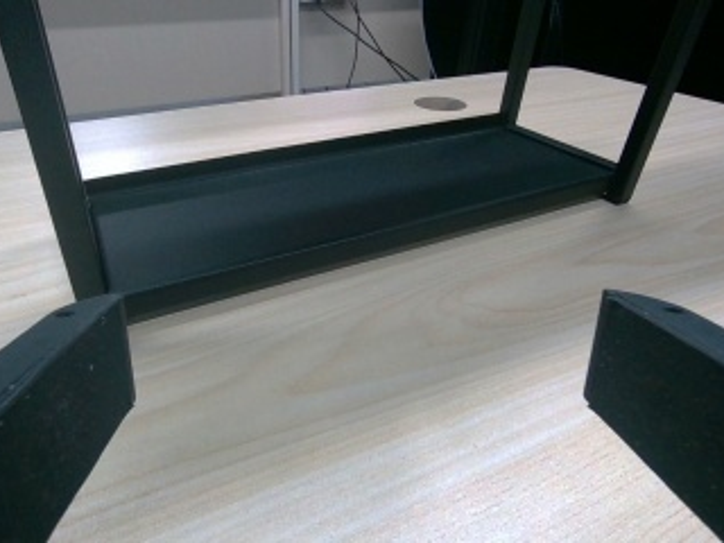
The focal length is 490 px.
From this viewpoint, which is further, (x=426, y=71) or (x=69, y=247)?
(x=426, y=71)

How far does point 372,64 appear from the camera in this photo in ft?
4.996

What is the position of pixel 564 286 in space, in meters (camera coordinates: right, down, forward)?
(0.073, 0.005, 0.186)

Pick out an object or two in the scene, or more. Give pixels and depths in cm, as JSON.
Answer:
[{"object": "bare bottom shelf", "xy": [326, 213], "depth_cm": 20.9}]

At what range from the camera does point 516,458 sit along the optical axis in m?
0.123

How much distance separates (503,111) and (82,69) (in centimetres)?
126.6

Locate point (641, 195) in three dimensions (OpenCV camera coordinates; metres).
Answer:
(0.138, -0.038, 0.255)

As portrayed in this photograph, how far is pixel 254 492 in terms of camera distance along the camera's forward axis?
0.111 m

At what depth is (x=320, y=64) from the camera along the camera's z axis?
4.783 feet

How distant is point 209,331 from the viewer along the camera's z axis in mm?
154

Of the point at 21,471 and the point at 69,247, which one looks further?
the point at 69,247

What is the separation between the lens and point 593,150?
313mm

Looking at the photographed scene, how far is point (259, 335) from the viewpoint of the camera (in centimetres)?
15.4

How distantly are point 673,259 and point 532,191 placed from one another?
5.9 cm

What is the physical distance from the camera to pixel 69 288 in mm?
172

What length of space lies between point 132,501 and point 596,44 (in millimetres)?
1248

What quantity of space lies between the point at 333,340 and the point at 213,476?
0.056 m

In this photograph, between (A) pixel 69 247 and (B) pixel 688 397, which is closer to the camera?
(B) pixel 688 397
